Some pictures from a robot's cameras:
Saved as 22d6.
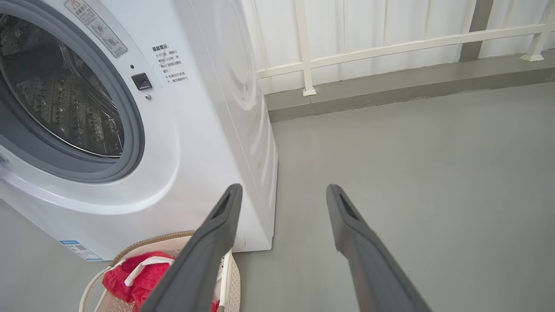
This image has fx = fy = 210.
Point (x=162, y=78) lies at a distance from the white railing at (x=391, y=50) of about 112.4 cm.
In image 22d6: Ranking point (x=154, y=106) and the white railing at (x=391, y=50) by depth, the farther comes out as the white railing at (x=391, y=50).
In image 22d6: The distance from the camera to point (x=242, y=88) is 46.0 cm.
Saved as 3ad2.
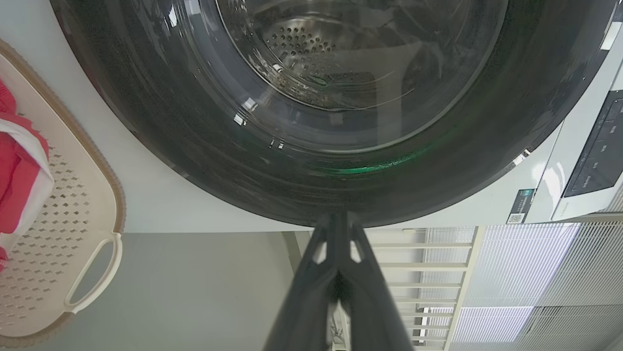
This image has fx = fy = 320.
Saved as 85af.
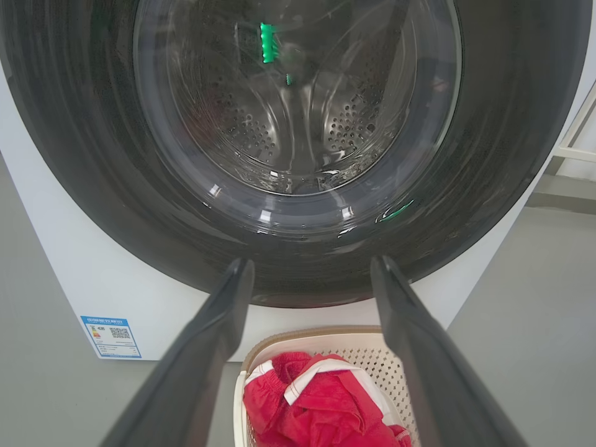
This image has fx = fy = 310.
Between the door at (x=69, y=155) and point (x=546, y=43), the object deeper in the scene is the door at (x=69, y=155).
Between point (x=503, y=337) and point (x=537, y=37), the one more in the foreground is point (x=537, y=37).
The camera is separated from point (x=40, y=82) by 23.8 cm.
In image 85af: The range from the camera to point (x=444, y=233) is 34.0 cm.
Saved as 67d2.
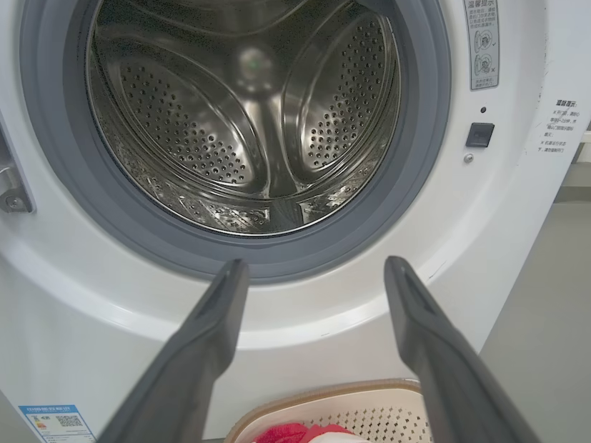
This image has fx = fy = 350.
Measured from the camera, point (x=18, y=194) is 29.8 cm away.
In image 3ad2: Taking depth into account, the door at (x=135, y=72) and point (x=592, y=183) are 55.8 cm apart.
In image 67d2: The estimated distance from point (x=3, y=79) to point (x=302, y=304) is 33.4 cm.
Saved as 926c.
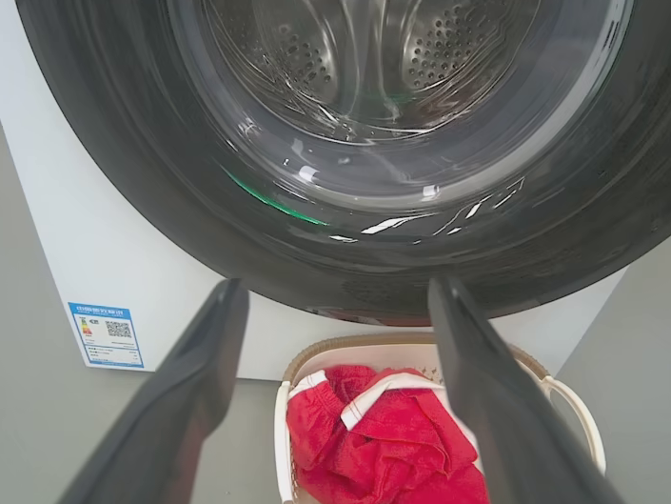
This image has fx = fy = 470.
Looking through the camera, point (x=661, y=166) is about 32.2 cm away.
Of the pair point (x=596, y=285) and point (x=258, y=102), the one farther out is point (x=596, y=285).
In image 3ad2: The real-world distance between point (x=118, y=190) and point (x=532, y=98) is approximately 51.3 cm.
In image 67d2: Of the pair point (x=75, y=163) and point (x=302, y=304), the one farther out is point (x=302, y=304).
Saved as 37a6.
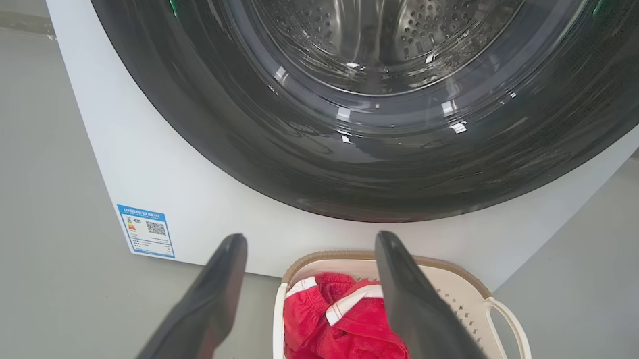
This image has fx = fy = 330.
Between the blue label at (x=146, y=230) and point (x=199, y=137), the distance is 24.0 cm.
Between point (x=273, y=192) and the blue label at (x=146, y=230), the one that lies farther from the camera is the blue label at (x=146, y=230).
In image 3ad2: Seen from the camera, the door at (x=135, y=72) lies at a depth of 31.7 cm.
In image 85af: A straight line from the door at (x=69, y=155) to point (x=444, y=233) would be 38.8 cm long.
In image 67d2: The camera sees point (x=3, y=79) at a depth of 25.5 cm.
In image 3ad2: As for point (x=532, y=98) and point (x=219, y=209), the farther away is point (x=219, y=209).
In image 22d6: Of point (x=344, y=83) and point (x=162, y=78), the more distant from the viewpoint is point (x=344, y=83).
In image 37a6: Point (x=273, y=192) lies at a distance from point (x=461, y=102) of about 21.9 cm.
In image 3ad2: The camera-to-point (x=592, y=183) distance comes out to 38.5 cm.
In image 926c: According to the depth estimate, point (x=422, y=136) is 41.3 cm from the camera.
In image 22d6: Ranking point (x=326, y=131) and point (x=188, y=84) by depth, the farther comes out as point (x=326, y=131).
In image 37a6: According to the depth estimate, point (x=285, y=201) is 37.8 cm from the camera.
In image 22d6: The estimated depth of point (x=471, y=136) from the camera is 71.4 cm.
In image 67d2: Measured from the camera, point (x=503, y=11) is 25.3 cm away.
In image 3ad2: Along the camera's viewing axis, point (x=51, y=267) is 41.5 cm out.
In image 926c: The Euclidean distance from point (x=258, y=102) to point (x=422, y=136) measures 15.0 cm.
